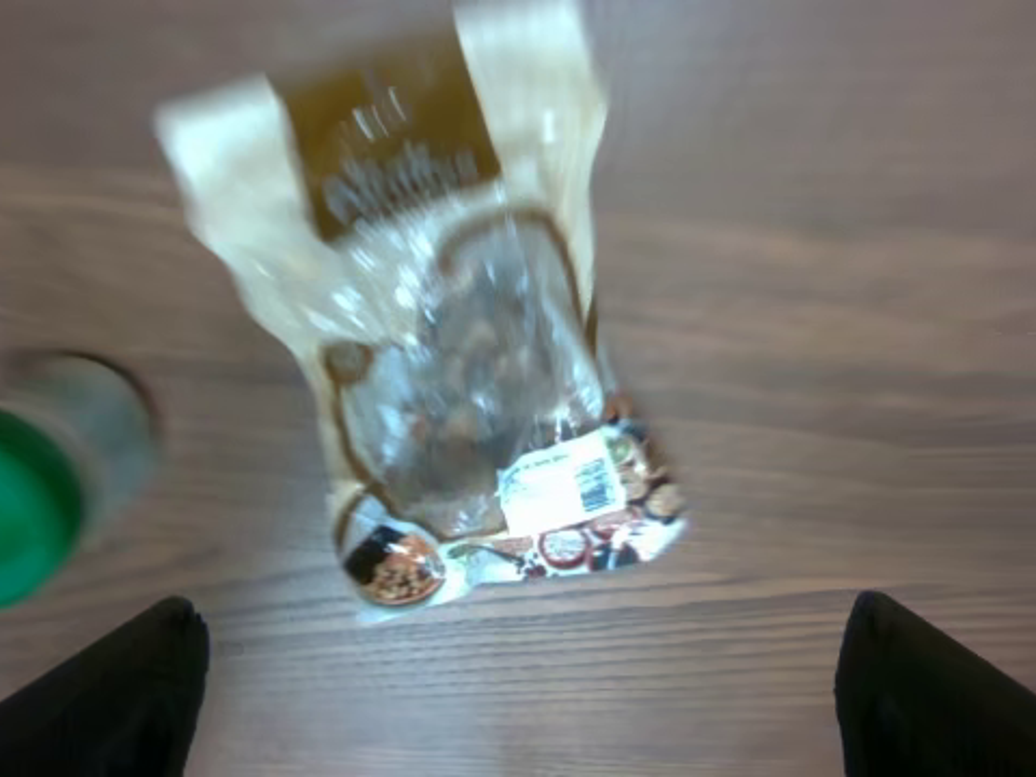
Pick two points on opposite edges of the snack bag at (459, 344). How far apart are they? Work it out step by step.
Real span ≈ 21.3 cm
Endpoints: (365, 62), (538, 577)
Span in pixels = √((538 - 365)² + (577 - 62)²) = 543 px
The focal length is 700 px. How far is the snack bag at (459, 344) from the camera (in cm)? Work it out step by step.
Depth = focal length · real span / span in pixels = 700 · 21.3 / 543 = 27.5 cm
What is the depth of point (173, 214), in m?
0.272
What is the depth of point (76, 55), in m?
0.252
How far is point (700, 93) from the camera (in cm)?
26.0
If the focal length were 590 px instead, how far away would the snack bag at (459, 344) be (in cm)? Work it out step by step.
Depth = focal length · real span / span in pixels = 590 · 21.3 / 543 = 23.1 cm
